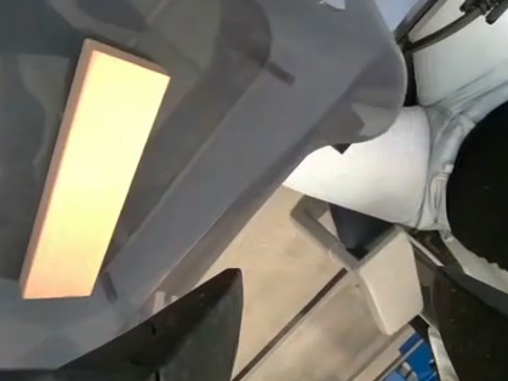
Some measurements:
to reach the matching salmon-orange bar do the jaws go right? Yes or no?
No.
